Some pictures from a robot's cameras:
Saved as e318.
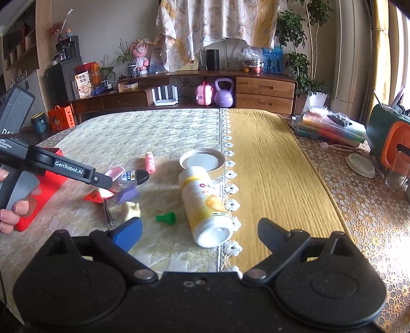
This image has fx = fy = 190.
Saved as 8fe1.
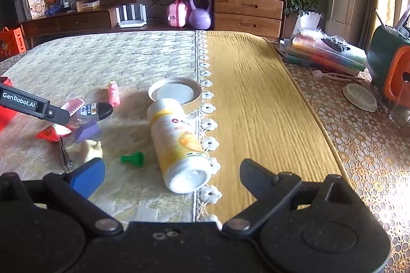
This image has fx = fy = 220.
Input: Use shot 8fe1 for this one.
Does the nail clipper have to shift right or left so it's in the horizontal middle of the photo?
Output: right
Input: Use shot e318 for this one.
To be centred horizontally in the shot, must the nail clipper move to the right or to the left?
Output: right
